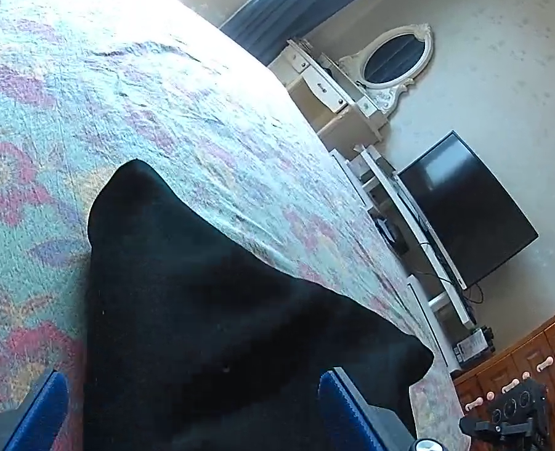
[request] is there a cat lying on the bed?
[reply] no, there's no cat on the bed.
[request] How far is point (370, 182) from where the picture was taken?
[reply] around 2253 mm
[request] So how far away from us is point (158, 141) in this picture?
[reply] around 361 mm
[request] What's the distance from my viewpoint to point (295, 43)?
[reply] around 2993 mm
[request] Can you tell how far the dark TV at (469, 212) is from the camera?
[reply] around 1954 mm
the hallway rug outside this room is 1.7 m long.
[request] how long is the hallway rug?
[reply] the hallway rug is 1.7 m long.
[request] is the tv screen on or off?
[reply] the tv looks switched off, its screen is dark.
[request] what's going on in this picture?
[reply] a gripper is over a piece of black fabric lying on a flowery bedspread, with a tv, a white vanity with a mirror and some wooden drawers in the background.
